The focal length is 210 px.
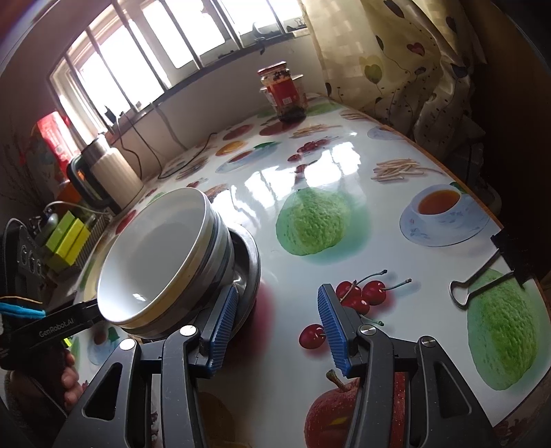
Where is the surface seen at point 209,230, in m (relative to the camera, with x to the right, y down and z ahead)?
(-0.035, -0.002, 0.109)

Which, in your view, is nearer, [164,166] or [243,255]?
[243,255]

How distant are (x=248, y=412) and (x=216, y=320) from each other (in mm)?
88

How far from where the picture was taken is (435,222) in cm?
14.2

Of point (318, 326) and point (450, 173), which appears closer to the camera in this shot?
point (318, 326)

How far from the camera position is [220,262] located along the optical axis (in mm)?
114

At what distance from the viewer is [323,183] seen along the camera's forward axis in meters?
0.232

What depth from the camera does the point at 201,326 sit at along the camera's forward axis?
7.8 cm

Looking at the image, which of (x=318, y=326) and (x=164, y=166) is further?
(x=164, y=166)

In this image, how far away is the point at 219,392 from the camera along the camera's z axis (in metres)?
0.122

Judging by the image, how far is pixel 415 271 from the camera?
127 mm

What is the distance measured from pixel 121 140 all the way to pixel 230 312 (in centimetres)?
82.5

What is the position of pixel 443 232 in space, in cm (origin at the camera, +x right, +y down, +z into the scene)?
(13.7, -0.2, 13.3)

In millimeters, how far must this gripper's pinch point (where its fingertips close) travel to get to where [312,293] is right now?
36

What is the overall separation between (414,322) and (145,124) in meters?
0.840

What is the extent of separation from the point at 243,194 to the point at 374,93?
431 millimetres

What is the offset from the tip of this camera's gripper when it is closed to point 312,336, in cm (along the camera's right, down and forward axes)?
(2.4, 3.3, 0.1)

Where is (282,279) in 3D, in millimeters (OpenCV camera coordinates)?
(6, 37, 171)

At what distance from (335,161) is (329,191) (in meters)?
0.060

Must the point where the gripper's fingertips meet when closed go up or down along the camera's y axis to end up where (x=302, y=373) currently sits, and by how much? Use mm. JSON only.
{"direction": "down", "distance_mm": 54}

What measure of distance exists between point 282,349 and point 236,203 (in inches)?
7.67

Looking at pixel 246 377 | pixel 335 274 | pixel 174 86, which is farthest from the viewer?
pixel 174 86

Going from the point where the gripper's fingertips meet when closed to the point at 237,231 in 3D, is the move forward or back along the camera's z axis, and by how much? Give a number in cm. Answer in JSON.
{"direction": "forward", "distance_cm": 3.7}

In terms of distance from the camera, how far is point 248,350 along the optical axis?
0.139 metres

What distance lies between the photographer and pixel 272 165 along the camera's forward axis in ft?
1.005

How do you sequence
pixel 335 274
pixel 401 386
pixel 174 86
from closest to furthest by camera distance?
pixel 401 386, pixel 335 274, pixel 174 86

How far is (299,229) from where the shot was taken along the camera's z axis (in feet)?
0.657
